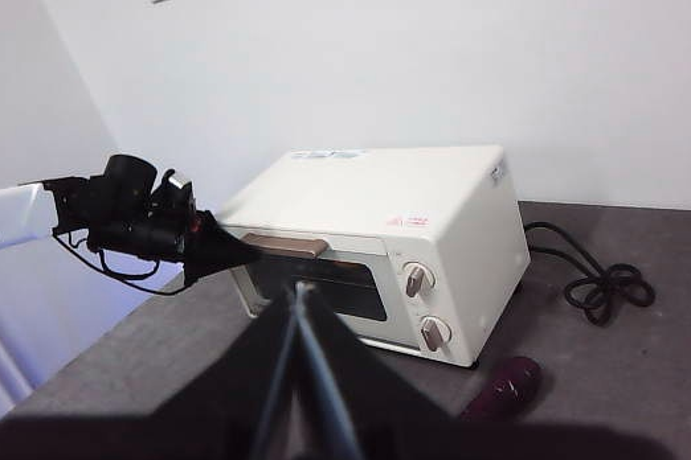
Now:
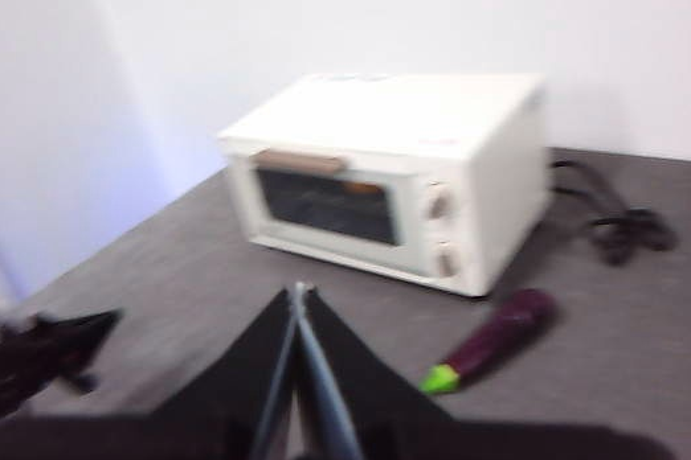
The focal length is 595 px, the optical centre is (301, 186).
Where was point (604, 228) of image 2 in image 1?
[582, 288]
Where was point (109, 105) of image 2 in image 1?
hidden
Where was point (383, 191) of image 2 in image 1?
[365, 268]
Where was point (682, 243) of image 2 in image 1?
[661, 298]
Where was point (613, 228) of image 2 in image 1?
[591, 287]
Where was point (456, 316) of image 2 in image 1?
[446, 388]
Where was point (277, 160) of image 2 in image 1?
[261, 243]
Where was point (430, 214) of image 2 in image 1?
[410, 290]
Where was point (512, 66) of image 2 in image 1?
[484, 128]
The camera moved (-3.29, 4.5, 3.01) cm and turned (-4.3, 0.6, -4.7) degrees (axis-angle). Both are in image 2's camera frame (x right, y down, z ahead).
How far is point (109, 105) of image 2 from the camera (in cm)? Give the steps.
In image 1: hidden, so can't triangulate
Depth ≈ 167.5 cm
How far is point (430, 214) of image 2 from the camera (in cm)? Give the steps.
In image 1: (410, 290)
Lens distortion: small
With the camera's turn undone = (410, 290) rotated by (4.3, -0.6, 4.7) degrees = (395, 253)
Disparity in y = 253 - 214 = 39 px
Pixels from centre = 253 - 186 = 67 px
Depth = (focal length × move down - pixels from centre × move ahead) / disparity = (595 × 4.5 - 67 × 3.01) / 39 = (2677.5 - 201.67) / 39 = 2475.83 / 39 = 63.5 cm
